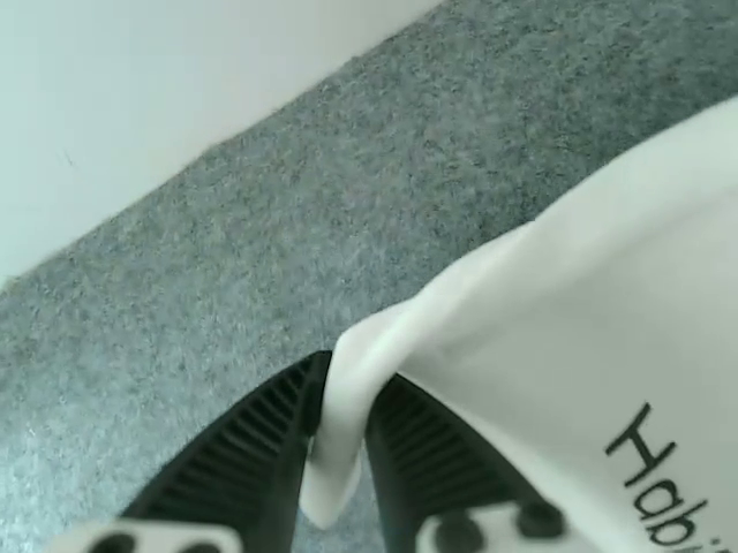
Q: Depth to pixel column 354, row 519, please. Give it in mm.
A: ~241 millimeters
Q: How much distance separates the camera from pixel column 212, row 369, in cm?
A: ~29.3 centimeters
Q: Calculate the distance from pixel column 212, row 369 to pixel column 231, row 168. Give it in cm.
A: ~12.6 centimeters
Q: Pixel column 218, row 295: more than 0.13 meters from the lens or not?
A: yes
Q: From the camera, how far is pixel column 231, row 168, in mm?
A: ~330 millimeters
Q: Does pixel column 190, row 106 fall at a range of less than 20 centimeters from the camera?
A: no
